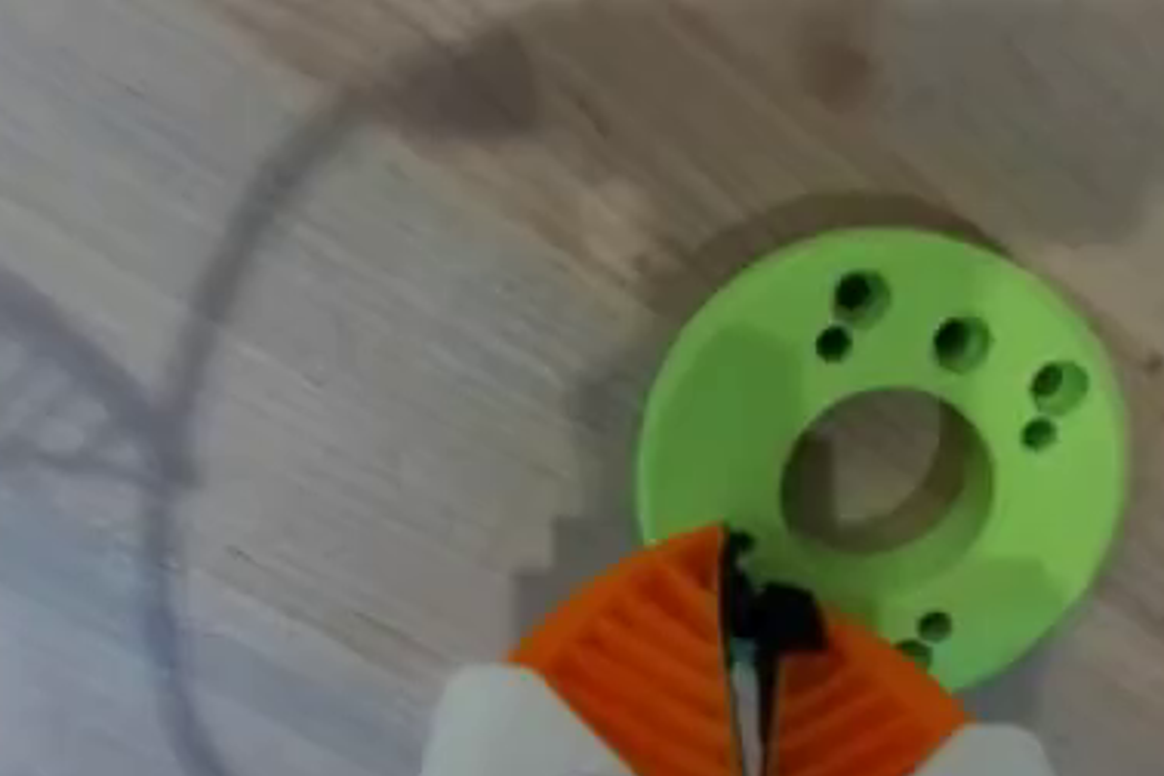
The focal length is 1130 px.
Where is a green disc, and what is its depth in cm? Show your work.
Location: (873, 309)
Edge pixels: (683, 330), (1110, 537)
Size in the image = sqrt((1110 - 683)^2 + (537 - 330)^2) = 475 px
Actual size: about 8.5 cm
Depth = focal length * actual size / size in the image = 1130 * 8.5 / 475 = 20.2 cm
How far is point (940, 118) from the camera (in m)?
0.196
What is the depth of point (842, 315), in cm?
19.3
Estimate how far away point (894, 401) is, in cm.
20.9
